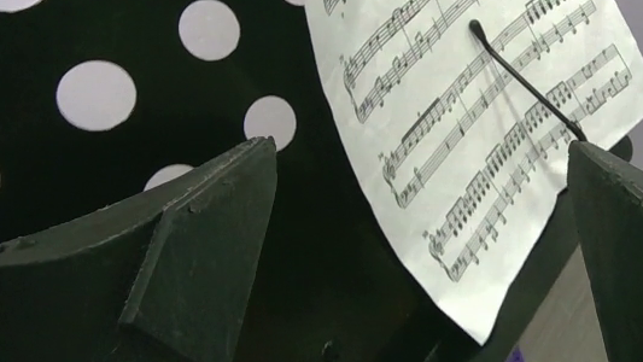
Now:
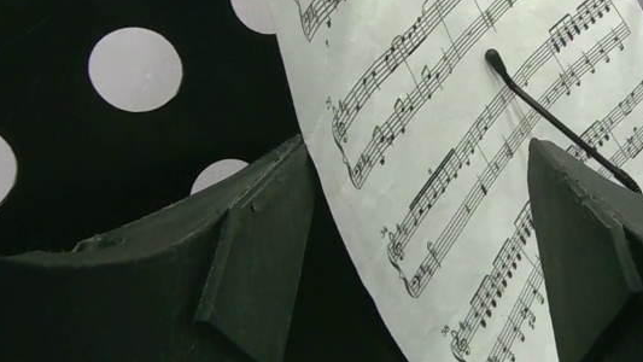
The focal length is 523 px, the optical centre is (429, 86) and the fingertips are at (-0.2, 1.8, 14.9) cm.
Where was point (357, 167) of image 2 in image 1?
[362, 107]
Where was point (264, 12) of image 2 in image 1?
out of view
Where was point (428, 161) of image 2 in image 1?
[417, 106]
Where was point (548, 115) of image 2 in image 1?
[518, 76]
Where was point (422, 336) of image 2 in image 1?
[407, 236]
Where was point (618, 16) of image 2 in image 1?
out of view
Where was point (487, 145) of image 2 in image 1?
[467, 96]
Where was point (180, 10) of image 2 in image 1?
out of view
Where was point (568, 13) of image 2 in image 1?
out of view
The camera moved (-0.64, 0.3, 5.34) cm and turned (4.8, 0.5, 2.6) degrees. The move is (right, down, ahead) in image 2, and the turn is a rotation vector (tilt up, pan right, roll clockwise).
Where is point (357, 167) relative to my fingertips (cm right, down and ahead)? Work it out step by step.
Same point in image 1: (362, 107)
Lens distortion: small
With the camera's turn undone = (362, 107) rotated by (-4.8, -0.5, -2.6) degrees = (359, 154)
Disparity in y = 154 - 167 = -13 px
Pixels from centre = 154 - 86 = 68 px
Depth = (focal length * move down - pixels from centre * move ahead) / disparity = (523 * 0.3 - 68 * 5.34) / (-13) = (156.9 - 363.12) / (-13) = -206.22 / (-13) = 15.9 cm
Right of the camera = (x - centre x) * depth / focal length = (357 - 429) * 15.9 / 523 = -2.2 cm
Down from the camera = (y - centre y) * depth / focal length = (167 - 86) * 15.9 / 523 = 2.5 cm
From the fingertips = (right, down, depth) - fingertips = (-2.2, 2.5, 15.9) - (-0.2, 1.8, 14.9) = (-2.0, 0.7, 1.0) cm
If I closed now, would that point be between the fingertips? maybe
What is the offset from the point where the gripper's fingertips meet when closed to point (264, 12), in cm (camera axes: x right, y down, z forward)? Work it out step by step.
Same point in image 1: out of view, so can't triangulate
Depth ≈ 15.2 cm
Right of the camera = (x - centre x) * depth / focal length = (264 - 429) * 15.2 / 523 = -4.8 cm
Down from the camera = (y - centre y) * depth / focal length = (12 - 86) * 15.2 / 523 = -2.2 cm
From the fingertips = (right, down, depth) - fingertips = (-4.8, -2.2, 15.2) - (-0.2, 1.8, 14.9) = (-4.6, -4.0, 0.3) cm
If I closed now, would that point be between the fingertips? no
